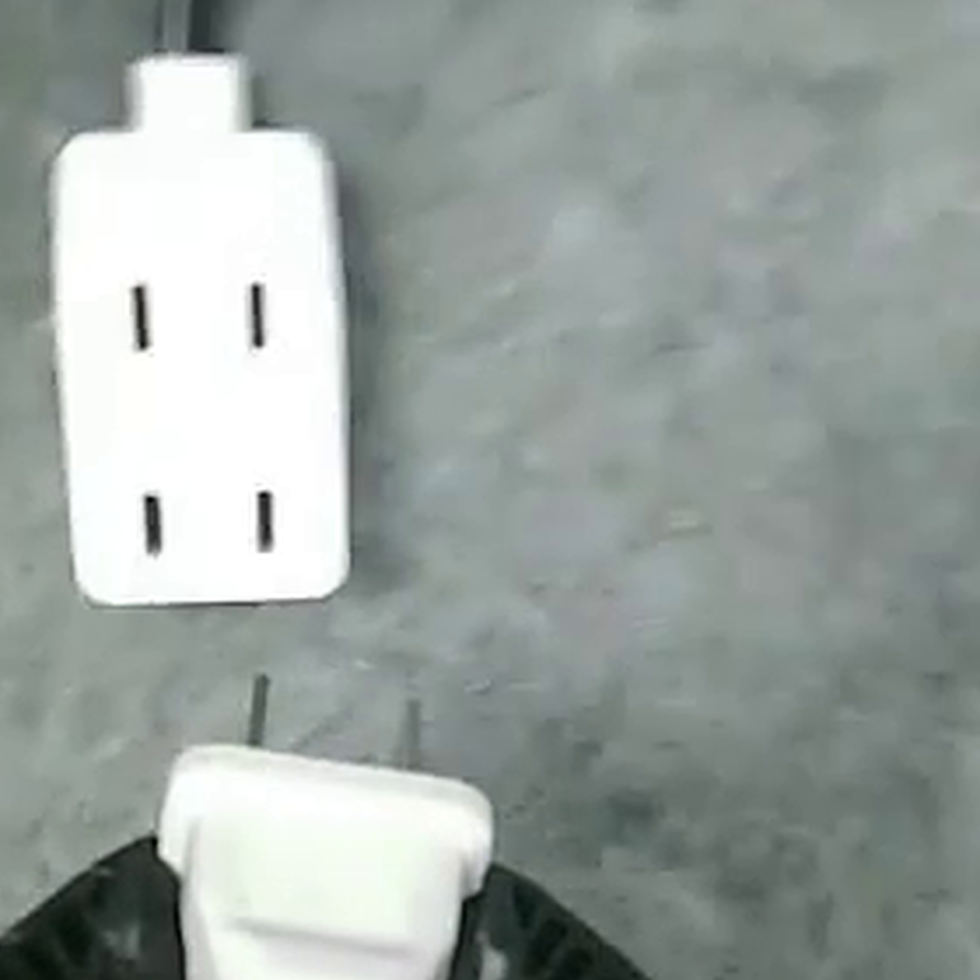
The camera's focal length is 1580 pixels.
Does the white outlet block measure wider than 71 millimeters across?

no

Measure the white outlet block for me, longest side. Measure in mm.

Estimated 59 millimeters.

